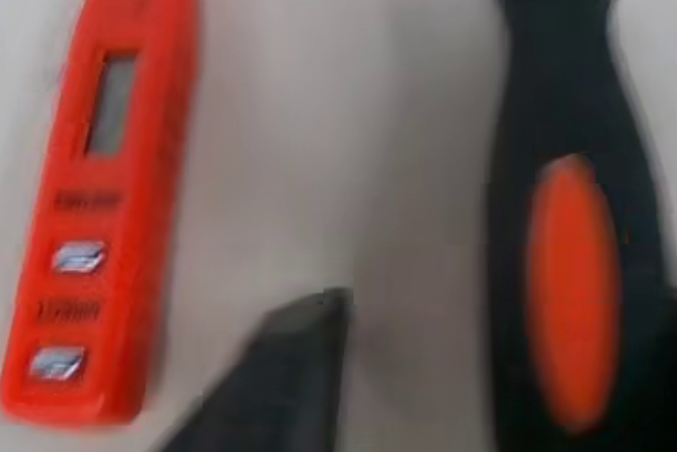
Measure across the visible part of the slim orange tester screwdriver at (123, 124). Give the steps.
Physical size ≈ 1.9 cm
Edges: (55, 111), (185, 137)
Size in pixels = √((185 − 55)² + (137 − 111)²) = 133 px
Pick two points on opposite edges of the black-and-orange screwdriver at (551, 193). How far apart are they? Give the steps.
Physical size ≈ 2.1 cm
Edges: (487, 196), (655, 190)
Size in pixels = √((655 − 487)² + (196 − 190)²) = 168 px
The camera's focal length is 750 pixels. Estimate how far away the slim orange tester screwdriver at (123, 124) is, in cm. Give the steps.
Distance from the camera = focal length × physical size / size in pixels = 750 × 1.9 / 133 = 10.7 cm
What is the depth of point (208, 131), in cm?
11.5
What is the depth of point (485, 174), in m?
0.107
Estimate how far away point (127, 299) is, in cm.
10.1
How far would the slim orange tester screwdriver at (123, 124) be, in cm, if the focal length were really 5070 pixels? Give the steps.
Distance from the camera = focal length × physical size / size in pixels = 5070 × 1.9 / 133 = 72.4 cm
